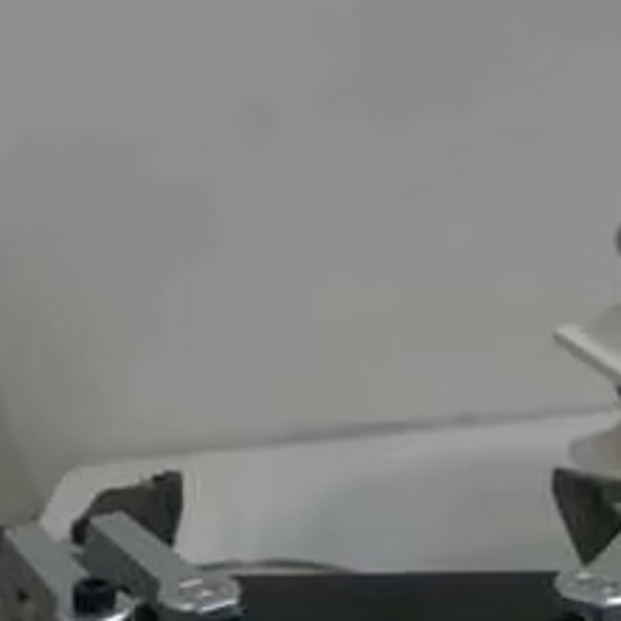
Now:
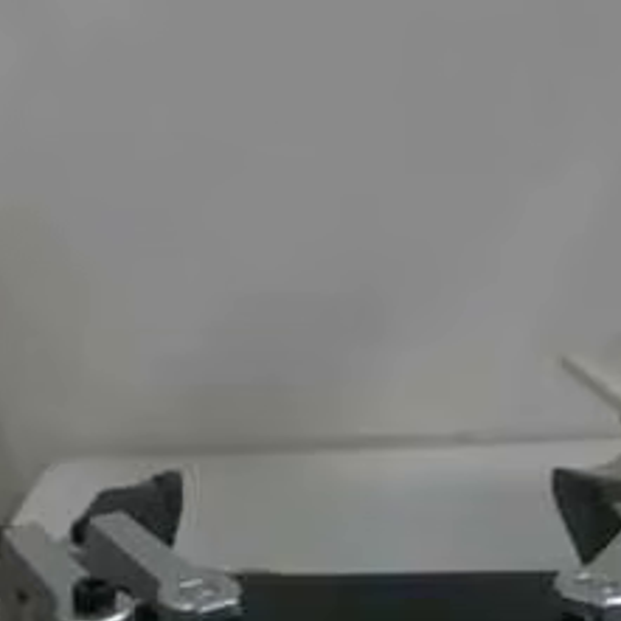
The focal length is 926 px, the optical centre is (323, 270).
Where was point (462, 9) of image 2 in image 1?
[439, 3]
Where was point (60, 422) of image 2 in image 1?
[73, 431]
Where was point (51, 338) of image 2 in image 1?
[59, 349]
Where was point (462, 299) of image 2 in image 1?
[457, 284]
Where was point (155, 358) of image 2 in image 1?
[162, 361]
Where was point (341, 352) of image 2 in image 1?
[343, 344]
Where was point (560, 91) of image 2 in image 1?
[539, 76]
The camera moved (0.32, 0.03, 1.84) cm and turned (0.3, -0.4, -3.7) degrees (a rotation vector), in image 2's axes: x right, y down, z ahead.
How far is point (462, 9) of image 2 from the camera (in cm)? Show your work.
Same point in image 1: (439, 3)
Lens distortion: small
Without the rotation = (439, 3) rotated by (-0.3, 0.4, 3.7) degrees = (462, 16)
Shift in y = 16 − 9 = 7 px, too small to triangulate
Depth by eye ≈ 67.2 cm
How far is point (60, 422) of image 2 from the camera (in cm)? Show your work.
Same point in image 1: (73, 431)
Lens distortion: small
Without the rotation = (73, 431) rotated by (-0.3, 0.4, 3.7) degrees = (70, 419)
Shift in x = 70 − 60 = 10 px
Pixels from centre = 70 − 323 = -253 px
Depth = (focal length × move right − pixels from centre × move ahead) ÷ shift = (926 × 0.32 − (-253) × 1.84) ÷ 10 = (296.32 − (-465.52)) ÷ 10 = 761.84 ÷ 10 = 76.2 cm
